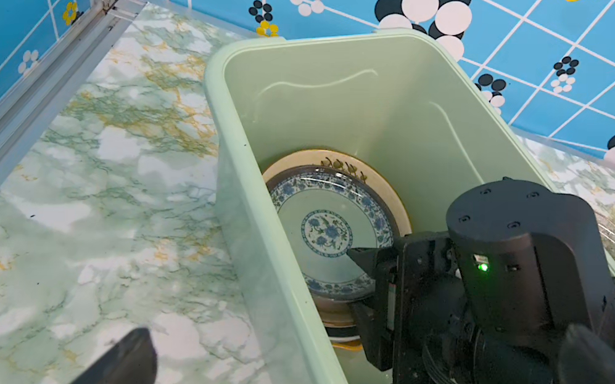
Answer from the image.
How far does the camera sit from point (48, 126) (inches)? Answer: 18.9in, roughly.
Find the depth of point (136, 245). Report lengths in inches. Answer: Estimated at 17.0in.
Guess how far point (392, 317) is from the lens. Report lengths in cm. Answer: 29.8cm from the camera.
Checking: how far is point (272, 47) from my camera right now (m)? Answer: It's 0.347m away.
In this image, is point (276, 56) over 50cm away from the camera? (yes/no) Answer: no
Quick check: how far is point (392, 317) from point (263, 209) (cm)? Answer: Somewhere around 11.5cm.
